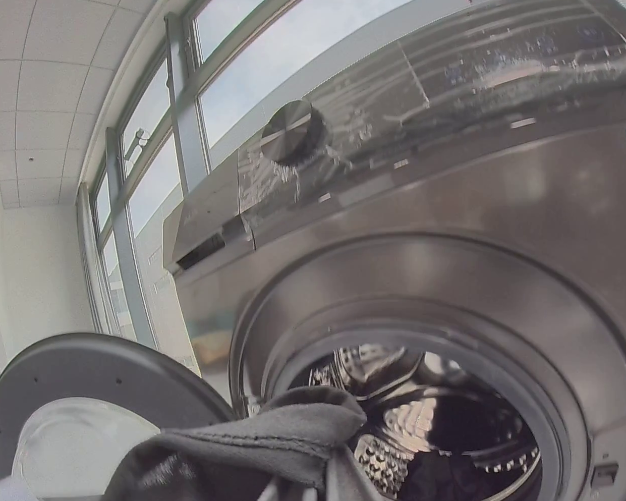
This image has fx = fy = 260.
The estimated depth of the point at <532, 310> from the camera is 13.2 centimetres.
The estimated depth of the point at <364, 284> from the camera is 20.2 centimetres.
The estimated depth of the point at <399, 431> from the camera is 44.9 centimetres.
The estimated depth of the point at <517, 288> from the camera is 13.8 centimetres.
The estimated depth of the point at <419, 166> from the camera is 16.7 centimetres.
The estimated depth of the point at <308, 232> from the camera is 22.3 centimetres.
